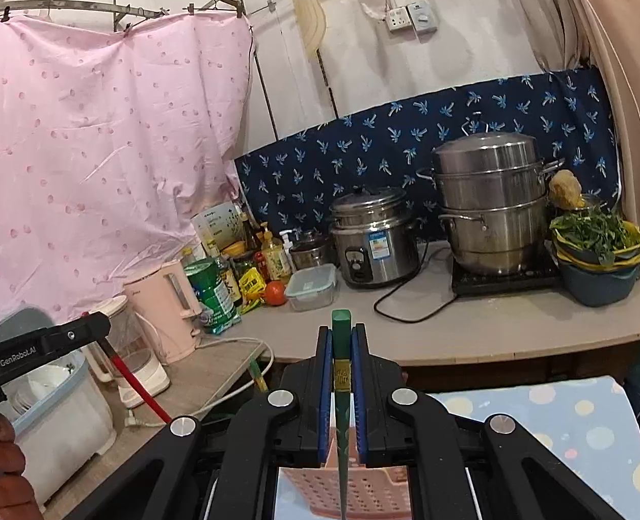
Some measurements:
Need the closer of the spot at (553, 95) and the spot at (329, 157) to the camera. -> The spot at (553, 95) is nearer.
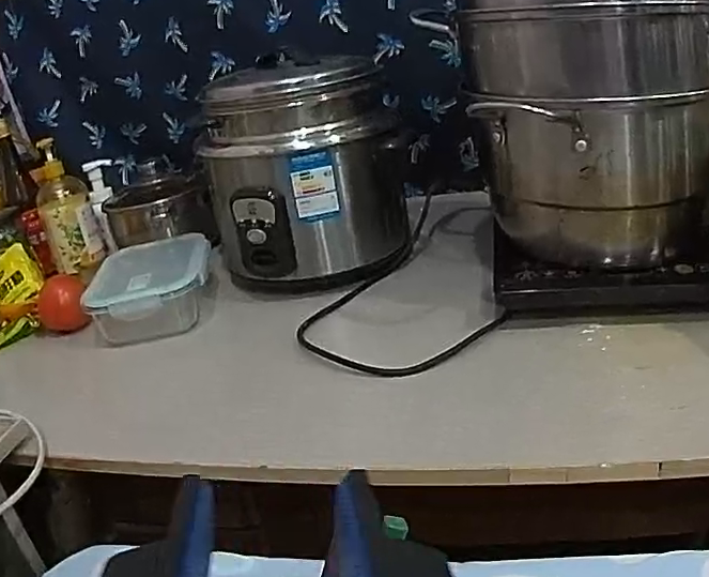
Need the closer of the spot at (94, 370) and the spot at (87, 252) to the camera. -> The spot at (94, 370) is nearer.
